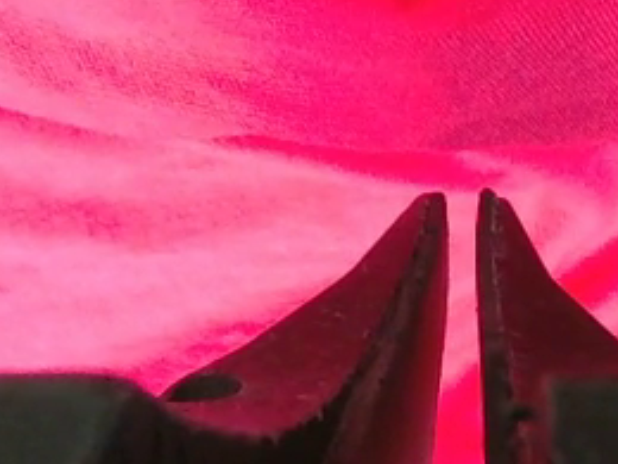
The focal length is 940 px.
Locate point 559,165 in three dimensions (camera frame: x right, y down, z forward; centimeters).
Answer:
(4.6, -1.2, 16.8)

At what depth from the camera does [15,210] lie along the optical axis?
18.4 centimetres

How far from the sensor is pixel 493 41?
11.0cm

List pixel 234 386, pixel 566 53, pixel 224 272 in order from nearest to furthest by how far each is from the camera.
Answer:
pixel 234 386 → pixel 566 53 → pixel 224 272

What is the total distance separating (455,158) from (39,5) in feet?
0.25

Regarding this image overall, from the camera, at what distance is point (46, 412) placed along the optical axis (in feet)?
0.13

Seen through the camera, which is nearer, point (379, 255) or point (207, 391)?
point (207, 391)

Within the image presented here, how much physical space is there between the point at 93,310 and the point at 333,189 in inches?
2.35

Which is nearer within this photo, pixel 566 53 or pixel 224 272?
pixel 566 53

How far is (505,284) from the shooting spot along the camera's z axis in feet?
0.34

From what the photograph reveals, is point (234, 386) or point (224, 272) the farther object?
point (224, 272)

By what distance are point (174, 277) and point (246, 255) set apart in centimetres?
1.5

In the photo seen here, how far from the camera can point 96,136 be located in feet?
0.56

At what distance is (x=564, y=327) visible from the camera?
3.58 inches

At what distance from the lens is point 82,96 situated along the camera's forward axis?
134mm

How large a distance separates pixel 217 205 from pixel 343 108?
0.06 m

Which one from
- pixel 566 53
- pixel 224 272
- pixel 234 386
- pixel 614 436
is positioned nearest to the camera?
pixel 614 436

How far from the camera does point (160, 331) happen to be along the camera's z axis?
21.1 cm

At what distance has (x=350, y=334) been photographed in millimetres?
95

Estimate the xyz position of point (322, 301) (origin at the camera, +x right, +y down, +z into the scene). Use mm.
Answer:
(2, 7, 105)

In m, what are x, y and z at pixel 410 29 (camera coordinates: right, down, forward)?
(0.012, -0.025, 0.114)

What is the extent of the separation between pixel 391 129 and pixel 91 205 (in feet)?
0.26

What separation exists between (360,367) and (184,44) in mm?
55
